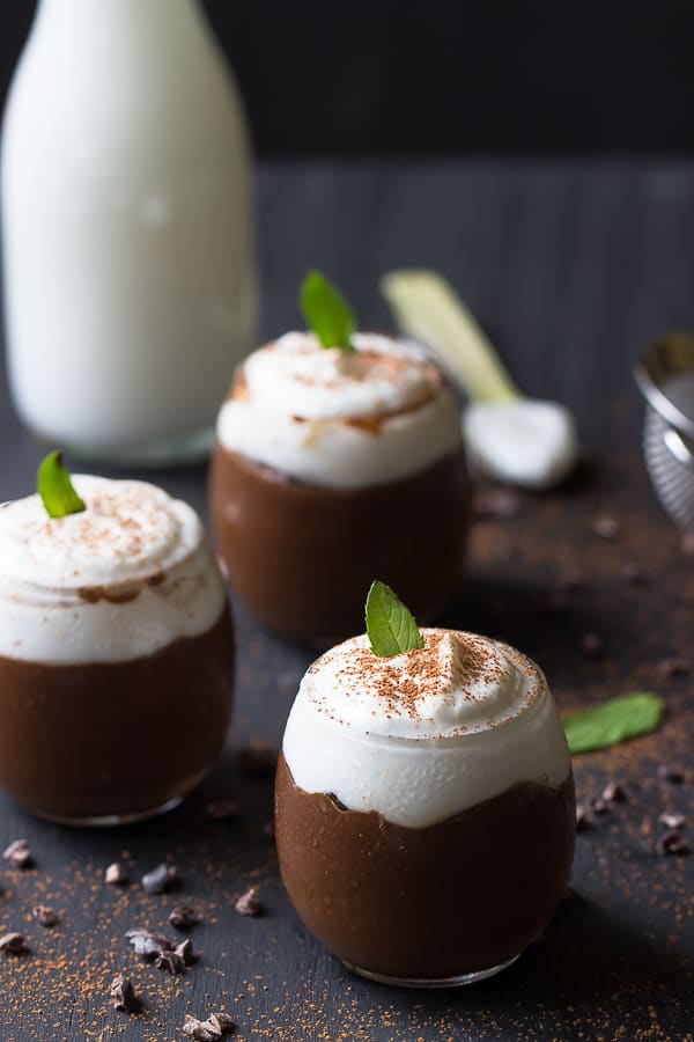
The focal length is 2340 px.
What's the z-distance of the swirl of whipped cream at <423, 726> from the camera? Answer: 20.4 inches
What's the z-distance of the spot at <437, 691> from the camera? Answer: 20.6 inches
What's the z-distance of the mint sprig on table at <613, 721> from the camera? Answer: 25.3 inches
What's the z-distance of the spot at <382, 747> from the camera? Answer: 20.4 inches
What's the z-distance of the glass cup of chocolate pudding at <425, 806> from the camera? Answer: 20.4 inches
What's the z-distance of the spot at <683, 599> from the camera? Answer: 28.0 inches
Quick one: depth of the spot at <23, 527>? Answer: 23.1 inches
